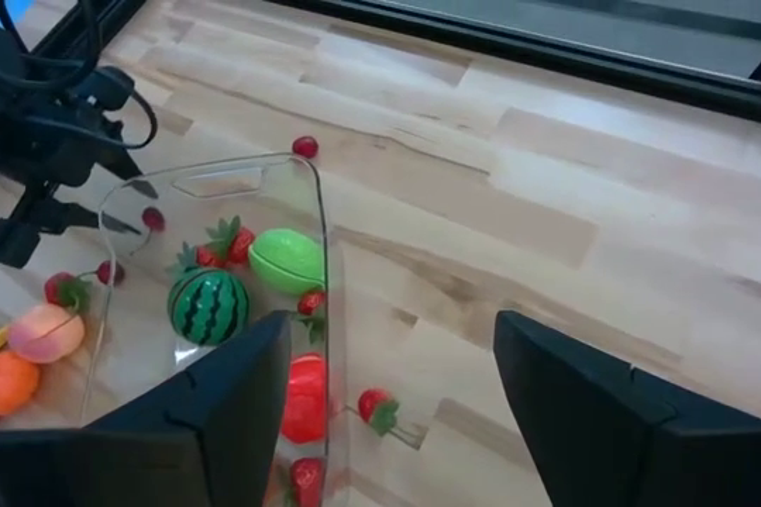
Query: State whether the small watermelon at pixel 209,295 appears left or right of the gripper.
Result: Left.
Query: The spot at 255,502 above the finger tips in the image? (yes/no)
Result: No.
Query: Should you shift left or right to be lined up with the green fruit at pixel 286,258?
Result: Left.
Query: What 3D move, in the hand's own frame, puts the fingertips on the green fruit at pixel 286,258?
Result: Left: 7.0 cm / down: 7.6 cm / forward: 23.9 cm.
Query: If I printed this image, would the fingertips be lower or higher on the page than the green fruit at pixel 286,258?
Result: Lower.
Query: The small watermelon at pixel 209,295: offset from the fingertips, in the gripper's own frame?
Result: Left: 12.7 cm / down: 9.7 cm / forward: 21.6 cm.
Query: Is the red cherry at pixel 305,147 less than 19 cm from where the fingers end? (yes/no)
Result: No.
